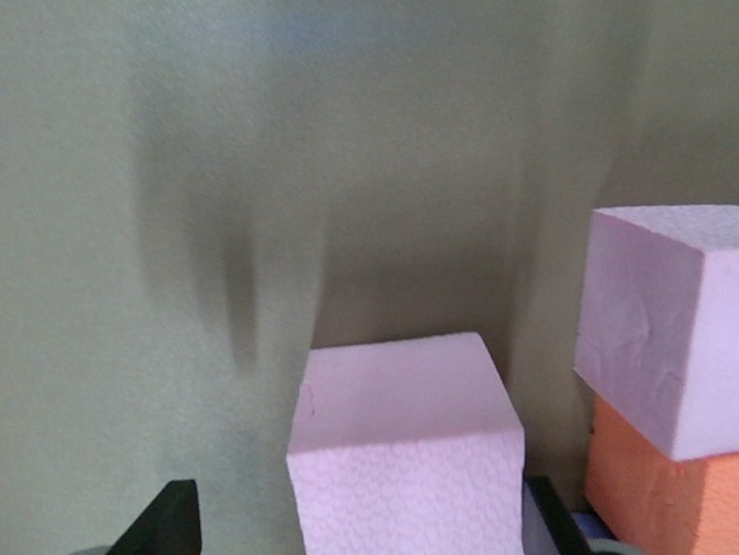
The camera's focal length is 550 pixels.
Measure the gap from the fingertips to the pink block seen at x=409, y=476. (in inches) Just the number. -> 1.2
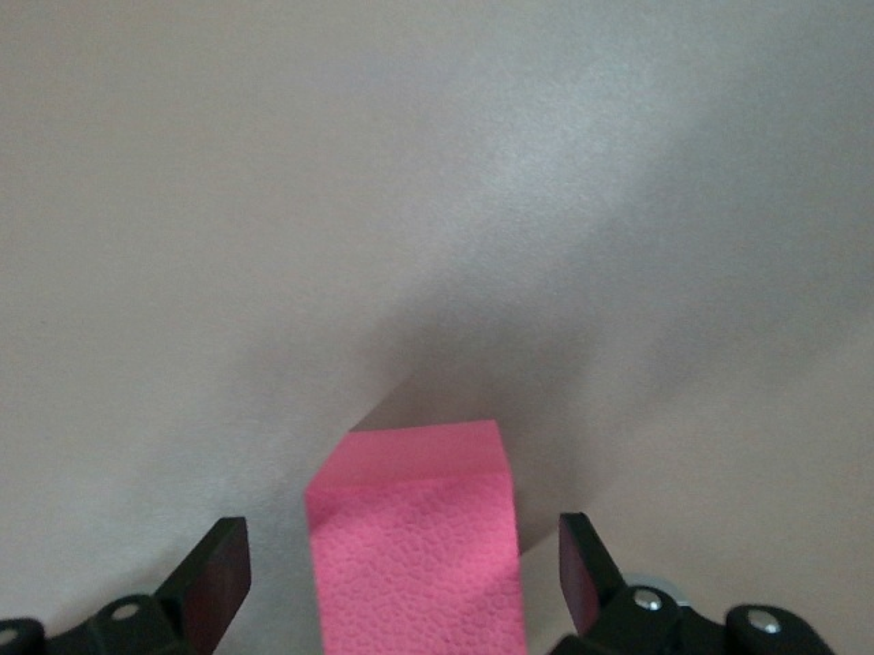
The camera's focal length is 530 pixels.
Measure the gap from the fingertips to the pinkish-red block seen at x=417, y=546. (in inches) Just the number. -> 0.6
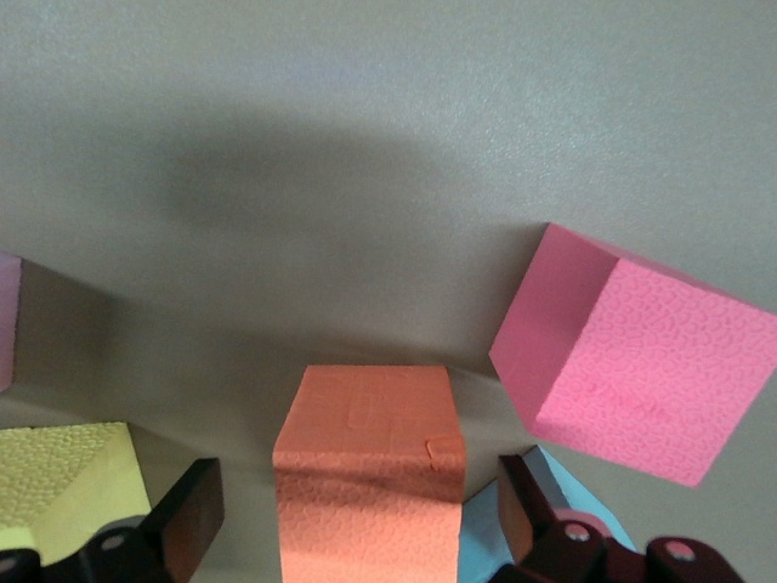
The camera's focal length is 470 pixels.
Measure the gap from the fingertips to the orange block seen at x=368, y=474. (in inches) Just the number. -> 1.4
